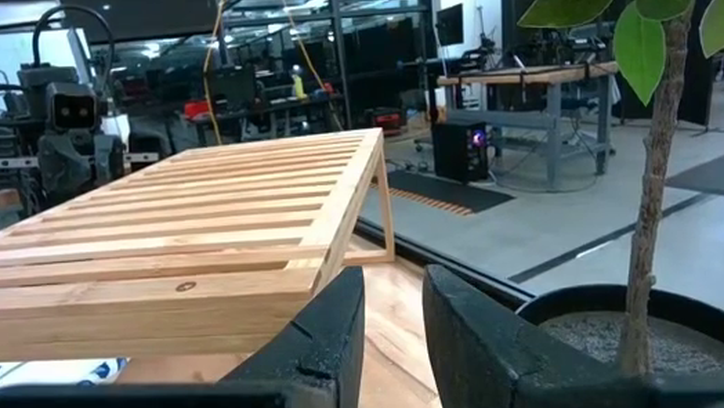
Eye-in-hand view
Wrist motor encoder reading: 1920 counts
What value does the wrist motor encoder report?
1920 counts
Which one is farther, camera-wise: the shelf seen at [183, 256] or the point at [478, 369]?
It's the shelf seen at [183, 256].
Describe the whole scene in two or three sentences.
A slatted rack stands on a wooden surface in front of two dark gripper fingers, with a potted plant to the right. Behind it is a workshop-like room with a pale floor, workbenches, a black computer tower and large glass panes. Robotic-looking equipment stands at the left.
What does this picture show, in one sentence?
It shows a gripper's view of a slatted wooden rack beside a potted plant, with a workshop or lab in the background.
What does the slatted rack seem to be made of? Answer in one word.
Wood
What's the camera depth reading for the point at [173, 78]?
355 cm from the camera.
